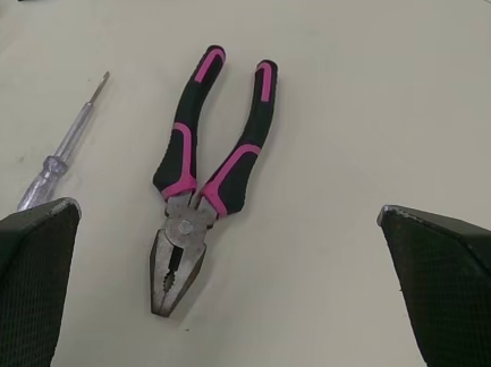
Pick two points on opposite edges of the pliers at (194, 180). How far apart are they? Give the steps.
Actual size ~ 4.8 cm
Edge pixels: (157, 168), (244, 198)
Size in the image = sqrt((244 - 157)**2 + (198 - 168)**2) = 92 px
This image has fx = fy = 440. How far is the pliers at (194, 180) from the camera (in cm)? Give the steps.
Distance from the camera = focal length * actual size / size in the image = 440 * 4.8 / 92 = 23.0 cm
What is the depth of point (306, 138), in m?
0.25
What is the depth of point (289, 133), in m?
0.25
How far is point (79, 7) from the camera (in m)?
0.28
